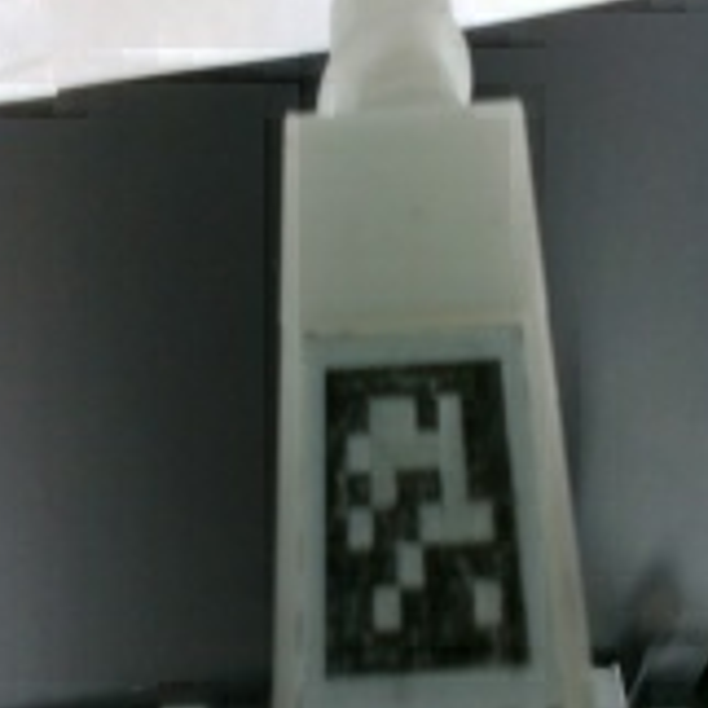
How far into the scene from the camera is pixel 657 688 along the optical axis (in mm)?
522

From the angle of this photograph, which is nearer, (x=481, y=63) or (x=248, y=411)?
(x=481, y=63)

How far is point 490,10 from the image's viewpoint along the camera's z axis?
177 millimetres

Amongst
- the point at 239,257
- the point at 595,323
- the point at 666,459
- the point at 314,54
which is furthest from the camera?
the point at 666,459

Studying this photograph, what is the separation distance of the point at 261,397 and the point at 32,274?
0.09 meters

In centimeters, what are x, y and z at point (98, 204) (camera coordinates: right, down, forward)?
(-8.7, -2.9, 24.1)

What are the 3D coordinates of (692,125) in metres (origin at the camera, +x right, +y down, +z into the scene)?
(0.120, -0.046, 0.244)

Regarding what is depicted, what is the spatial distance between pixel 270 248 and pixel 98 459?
0.365 ft

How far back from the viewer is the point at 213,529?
1.154 feet

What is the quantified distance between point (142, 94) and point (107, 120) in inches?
0.54

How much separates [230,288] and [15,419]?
0.337 ft

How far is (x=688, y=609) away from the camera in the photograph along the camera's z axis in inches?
17.85

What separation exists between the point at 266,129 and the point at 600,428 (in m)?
0.19

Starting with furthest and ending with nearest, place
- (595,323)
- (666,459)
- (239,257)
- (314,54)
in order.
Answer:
(666,459) → (595,323) → (239,257) → (314,54)

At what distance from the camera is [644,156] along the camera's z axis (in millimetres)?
250

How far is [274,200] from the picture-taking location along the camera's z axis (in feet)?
0.81

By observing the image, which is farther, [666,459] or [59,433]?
[666,459]

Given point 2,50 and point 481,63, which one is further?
point 481,63

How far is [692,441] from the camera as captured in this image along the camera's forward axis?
1.148ft

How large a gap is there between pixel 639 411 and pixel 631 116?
119mm

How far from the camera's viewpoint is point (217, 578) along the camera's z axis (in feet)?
1.24

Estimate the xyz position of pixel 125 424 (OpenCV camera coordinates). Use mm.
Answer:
(-99, 17, 303)

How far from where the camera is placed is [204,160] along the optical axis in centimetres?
23.5
